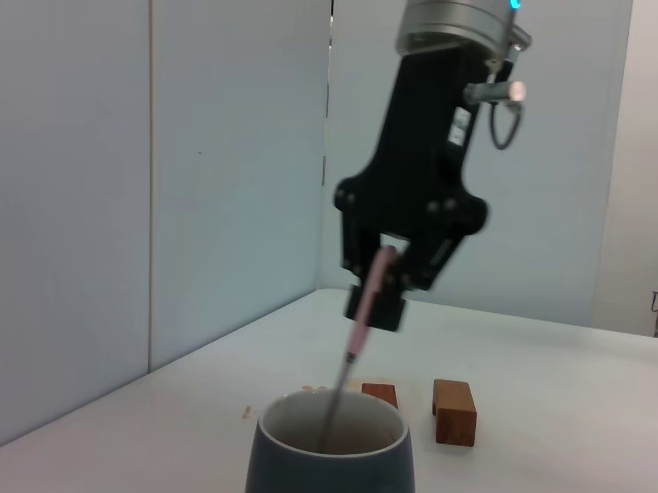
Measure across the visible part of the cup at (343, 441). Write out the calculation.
Real size ~ 7.9 cm
Opposite edges: (253, 441), (410, 441)
Size in pixels = 410 - 253 = 157 px
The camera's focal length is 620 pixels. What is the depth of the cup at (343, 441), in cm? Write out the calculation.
Distance = focal length * real size / size in pixels = 620 * 7.9 / 157 = 31.2 cm
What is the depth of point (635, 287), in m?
2.372
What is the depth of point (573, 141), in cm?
86.4
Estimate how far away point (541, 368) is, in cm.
67.7
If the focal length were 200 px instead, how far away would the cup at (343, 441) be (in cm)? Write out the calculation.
Distance = focal length * real size / size in pixels = 200 * 7.9 / 157 = 10.1 cm
